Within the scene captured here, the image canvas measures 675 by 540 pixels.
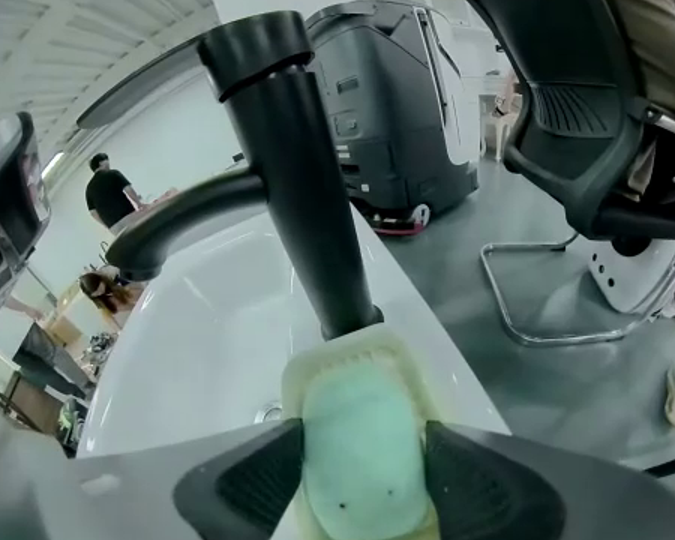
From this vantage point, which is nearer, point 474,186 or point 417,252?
point 417,252

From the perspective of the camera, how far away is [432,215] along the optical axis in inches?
43.72

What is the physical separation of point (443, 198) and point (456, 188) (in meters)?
0.123

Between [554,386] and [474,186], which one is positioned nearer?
[554,386]

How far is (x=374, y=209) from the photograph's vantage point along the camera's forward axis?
1098mm

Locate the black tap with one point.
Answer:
[297, 182]

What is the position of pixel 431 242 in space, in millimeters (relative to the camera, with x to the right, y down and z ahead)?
(427, -137, 994)

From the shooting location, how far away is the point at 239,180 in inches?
3.93

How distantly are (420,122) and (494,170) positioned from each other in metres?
1.078

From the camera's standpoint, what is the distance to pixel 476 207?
113.3 centimetres

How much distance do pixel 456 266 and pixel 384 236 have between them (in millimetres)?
401

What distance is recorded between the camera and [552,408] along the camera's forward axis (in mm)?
351

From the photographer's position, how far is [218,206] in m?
0.100

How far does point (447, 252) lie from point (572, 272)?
1.742ft

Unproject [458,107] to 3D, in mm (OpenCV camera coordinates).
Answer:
(547, -807, 908)

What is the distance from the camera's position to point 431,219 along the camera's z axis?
1.142m

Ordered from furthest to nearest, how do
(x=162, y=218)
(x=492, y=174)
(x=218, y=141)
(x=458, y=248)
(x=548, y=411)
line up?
(x=218, y=141) → (x=492, y=174) → (x=458, y=248) → (x=548, y=411) → (x=162, y=218)

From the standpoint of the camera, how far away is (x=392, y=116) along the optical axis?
82.8cm
